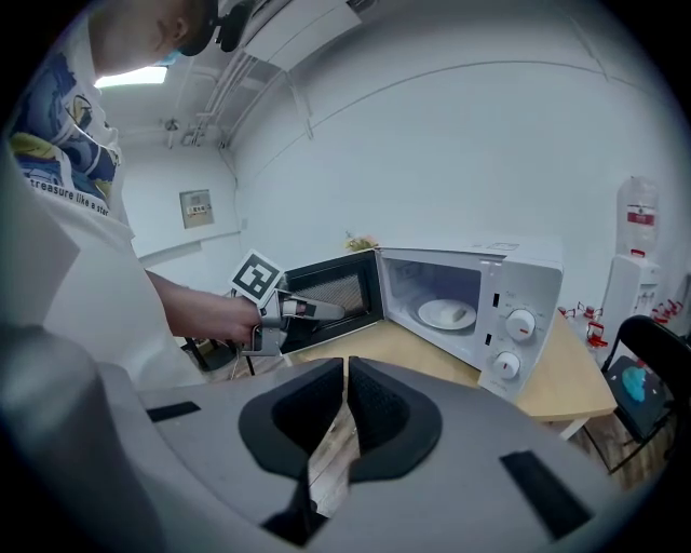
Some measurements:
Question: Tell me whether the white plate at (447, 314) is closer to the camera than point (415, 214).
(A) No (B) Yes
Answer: B

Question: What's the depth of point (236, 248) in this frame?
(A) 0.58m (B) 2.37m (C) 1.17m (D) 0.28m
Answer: B

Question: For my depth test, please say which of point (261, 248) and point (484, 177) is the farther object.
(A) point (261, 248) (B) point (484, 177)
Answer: A

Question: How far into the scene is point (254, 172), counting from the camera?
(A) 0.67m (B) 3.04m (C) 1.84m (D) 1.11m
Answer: C

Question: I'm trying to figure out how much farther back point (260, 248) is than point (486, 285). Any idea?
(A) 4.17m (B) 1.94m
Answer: B

